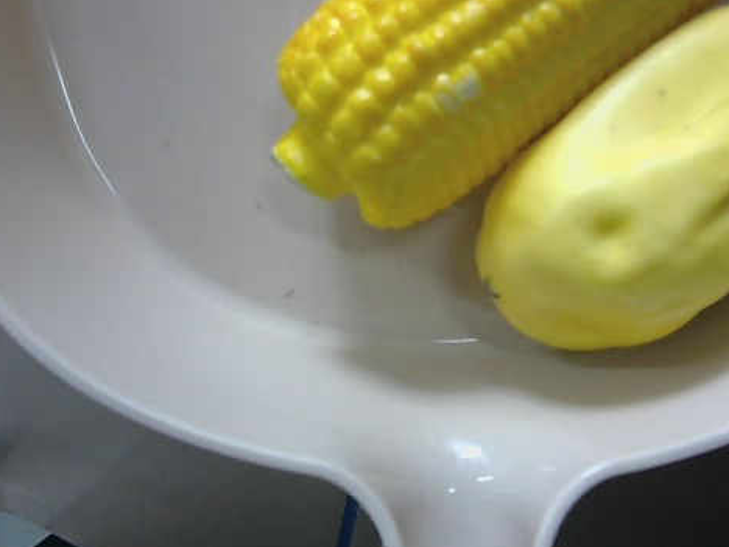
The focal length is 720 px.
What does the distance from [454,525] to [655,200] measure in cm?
7.3

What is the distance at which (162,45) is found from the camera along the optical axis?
0.181m

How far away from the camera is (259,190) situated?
18.5 cm

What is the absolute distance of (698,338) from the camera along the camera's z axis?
160 millimetres

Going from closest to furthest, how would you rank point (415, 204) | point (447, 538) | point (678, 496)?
point (447, 538)
point (415, 204)
point (678, 496)

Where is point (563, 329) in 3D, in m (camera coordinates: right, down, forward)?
(0.043, 0.012, 0.154)

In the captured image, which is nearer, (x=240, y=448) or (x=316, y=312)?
(x=240, y=448)

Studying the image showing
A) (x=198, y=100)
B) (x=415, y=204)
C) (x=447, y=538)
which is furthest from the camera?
(x=198, y=100)

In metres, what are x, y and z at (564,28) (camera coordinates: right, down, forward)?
(0.039, -0.047, 0.140)

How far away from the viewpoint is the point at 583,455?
0.140 metres

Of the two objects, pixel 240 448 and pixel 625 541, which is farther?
pixel 625 541

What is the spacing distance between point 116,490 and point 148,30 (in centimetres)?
52.8

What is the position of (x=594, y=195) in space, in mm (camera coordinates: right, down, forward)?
(45, -15, 139)

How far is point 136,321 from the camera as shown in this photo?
16.8 cm

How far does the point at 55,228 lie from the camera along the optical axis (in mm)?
172

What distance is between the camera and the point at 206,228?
0.611ft

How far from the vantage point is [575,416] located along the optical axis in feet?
0.496

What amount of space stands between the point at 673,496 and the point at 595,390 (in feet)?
1.009

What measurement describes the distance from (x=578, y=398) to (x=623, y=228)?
0.041 meters

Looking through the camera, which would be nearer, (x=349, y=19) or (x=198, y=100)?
(x=349, y=19)

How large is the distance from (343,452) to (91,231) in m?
0.084

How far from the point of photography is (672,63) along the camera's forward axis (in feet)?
0.463
